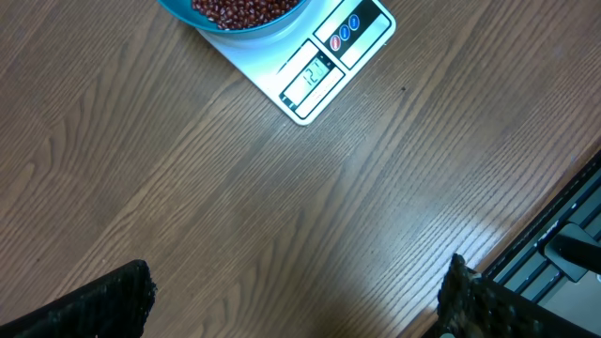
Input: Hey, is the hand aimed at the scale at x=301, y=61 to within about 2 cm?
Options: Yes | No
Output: No
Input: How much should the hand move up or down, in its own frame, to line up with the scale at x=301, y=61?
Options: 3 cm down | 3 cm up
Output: 3 cm up
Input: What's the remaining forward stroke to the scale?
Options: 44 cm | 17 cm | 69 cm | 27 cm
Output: 27 cm
